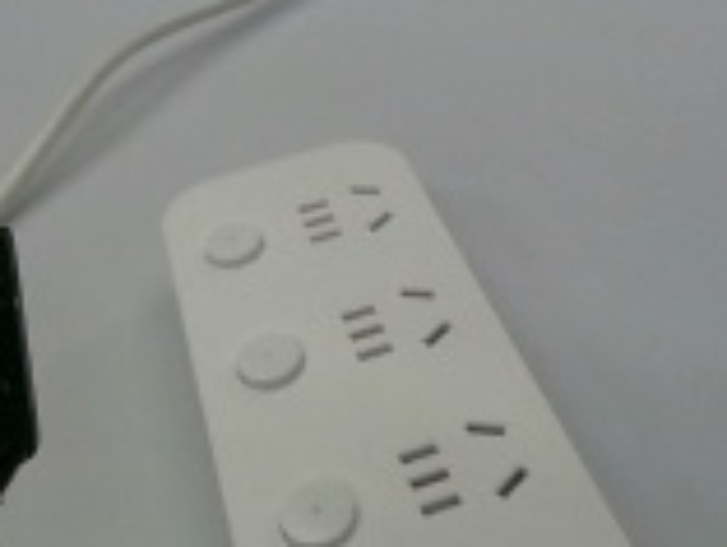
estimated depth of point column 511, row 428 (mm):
198
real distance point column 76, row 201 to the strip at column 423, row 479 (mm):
180
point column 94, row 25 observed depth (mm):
415
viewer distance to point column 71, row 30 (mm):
413
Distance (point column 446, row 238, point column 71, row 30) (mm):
239
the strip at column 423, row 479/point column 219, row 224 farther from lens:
point column 219, row 224
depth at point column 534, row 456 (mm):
193
